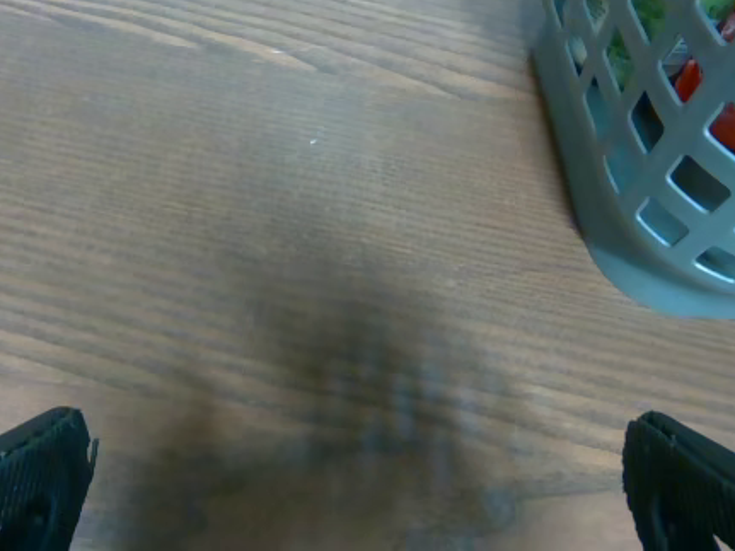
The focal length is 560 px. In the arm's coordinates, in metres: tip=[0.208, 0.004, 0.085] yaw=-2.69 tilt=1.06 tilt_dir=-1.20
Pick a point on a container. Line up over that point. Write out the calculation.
Container: at (693, 285)
Spot straight below the gripper: (308, 522)
Gap right in the image ≈ 0.143 m
Gap up in the image ≈ 0.082 m
Image right, in the arm's axes = (cos(yaw), sin(yaw)) = (cos(-2.69), sin(-2.69)) = (-0.900, -0.436)
Image up, in the arm's axes = (-sin(yaw), cos(yaw)) = (0.436, -0.900)
Move = gap right × image right + gap up × image up = 0.143 × (-0.900, -0.436) + 0.082 × (0.436, -0.900) = (-0.093, -0.136) m
New position = tip + move = (0.208, 0.004) + (-0.093, -0.136) = (0.115, -0.132) m
Distance to move = √((-0.093)² + (-0.136)²) = 0.165 m
Lined up before the move (within 0.02 m)? 0.165 ≥ 0.02, so no
